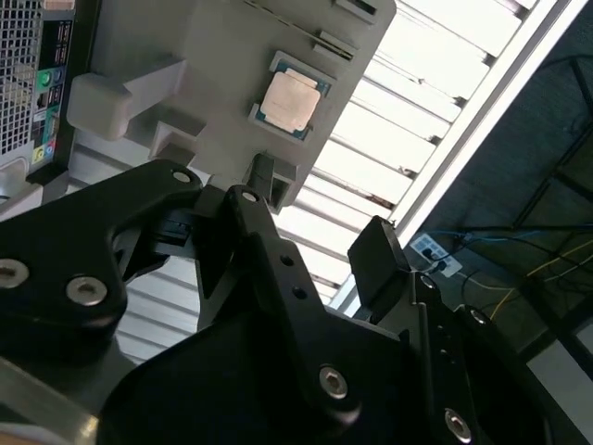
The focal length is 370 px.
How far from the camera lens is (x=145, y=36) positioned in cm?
30.5

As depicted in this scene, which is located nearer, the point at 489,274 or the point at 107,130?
the point at 107,130

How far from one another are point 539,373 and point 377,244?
1896mm

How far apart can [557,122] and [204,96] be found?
1.240 meters

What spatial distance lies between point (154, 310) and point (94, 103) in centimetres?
32.9

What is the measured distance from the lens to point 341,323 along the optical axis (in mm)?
86

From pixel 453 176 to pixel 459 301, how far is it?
1310 millimetres

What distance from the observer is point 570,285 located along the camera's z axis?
4.744 feet

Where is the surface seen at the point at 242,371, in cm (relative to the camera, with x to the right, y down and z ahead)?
(-1.0, 2.7, 6.6)

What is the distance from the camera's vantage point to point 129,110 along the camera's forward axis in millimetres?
209

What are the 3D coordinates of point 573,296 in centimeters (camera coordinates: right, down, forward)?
(113.2, 30.8, 147.7)

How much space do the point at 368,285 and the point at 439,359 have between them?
0.053m

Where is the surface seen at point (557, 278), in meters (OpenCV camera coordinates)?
(1.034, 0.228, 1.430)

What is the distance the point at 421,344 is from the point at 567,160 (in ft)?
4.651

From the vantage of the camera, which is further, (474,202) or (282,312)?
(474,202)

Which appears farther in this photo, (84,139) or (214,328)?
(84,139)

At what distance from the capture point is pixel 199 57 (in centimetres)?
31.3

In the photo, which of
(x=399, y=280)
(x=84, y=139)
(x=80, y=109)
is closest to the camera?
(x=399, y=280)

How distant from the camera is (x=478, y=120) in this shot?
0.340 metres

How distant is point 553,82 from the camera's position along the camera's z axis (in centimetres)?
108.7

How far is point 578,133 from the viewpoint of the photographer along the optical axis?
3.817ft

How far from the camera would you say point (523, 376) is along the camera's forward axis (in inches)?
3.64

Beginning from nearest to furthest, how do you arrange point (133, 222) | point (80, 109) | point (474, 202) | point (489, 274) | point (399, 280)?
point (133, 222), point (399, 280), point (80, 109), point (474, 202), point (489, 274)
